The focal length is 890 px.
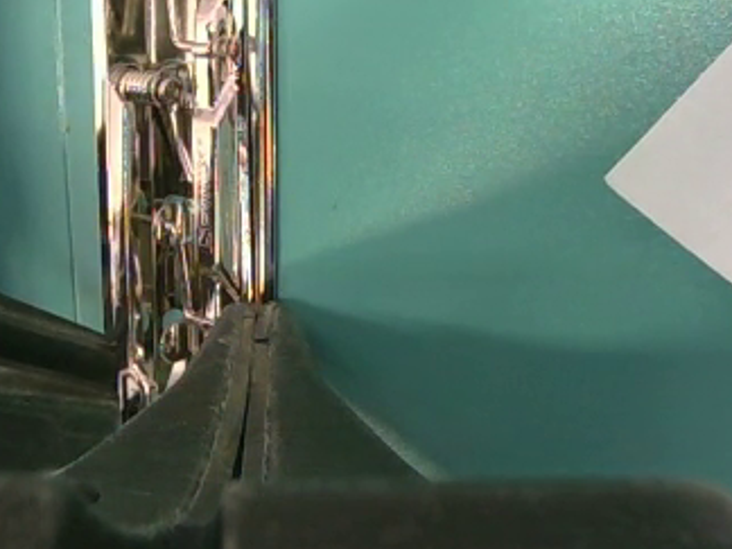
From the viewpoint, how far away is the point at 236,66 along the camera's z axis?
0.458 ft

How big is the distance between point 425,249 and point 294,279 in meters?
0.026

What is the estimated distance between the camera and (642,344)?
0.117 meters

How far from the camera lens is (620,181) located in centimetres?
11.2

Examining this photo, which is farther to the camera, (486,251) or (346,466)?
(486,251)

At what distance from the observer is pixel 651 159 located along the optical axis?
10.9cm

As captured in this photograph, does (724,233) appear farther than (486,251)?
No

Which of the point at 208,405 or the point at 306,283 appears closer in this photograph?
the point at 208,405

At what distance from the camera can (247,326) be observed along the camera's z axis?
133 millimetres

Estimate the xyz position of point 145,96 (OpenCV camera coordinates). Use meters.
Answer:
(-0.037, -0.030, 0.146)

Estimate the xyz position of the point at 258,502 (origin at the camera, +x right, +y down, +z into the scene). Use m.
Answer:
(-0.004, 0.009, 0.034)

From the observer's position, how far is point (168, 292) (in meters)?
0.156

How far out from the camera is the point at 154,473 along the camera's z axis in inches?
3.17

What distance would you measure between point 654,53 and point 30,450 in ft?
0.377

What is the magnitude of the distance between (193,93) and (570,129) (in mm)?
63

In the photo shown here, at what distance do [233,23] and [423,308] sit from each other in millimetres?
54

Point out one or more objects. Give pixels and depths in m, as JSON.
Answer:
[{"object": "metal clip", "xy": [184, 96], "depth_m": 0.145}]

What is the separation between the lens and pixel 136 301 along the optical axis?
15.9 cm
